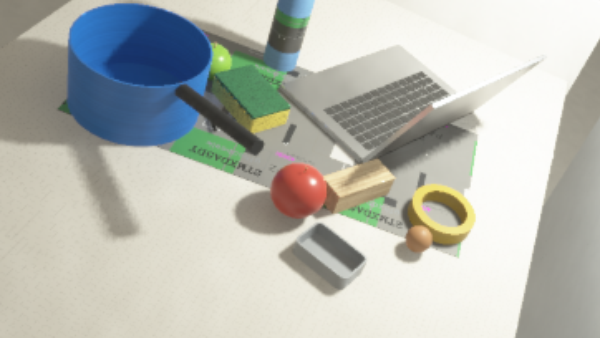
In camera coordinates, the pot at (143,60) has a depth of 1.30 meters.
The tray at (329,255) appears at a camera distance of 1.11 meters.
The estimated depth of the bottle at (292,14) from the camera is 1.31 meters.
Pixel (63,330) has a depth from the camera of 0.94 meters.
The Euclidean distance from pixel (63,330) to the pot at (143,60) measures 0.51 meters.
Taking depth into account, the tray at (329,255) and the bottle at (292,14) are 0.43 meters apart.
